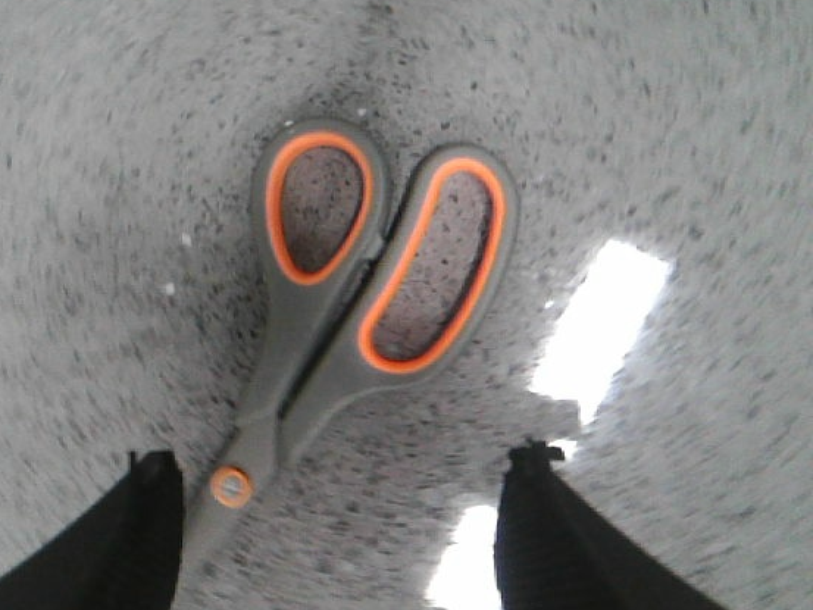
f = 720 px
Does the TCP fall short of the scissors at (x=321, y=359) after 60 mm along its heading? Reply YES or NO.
YES.
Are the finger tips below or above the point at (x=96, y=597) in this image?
Above.
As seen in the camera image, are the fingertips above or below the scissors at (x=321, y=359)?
Below.
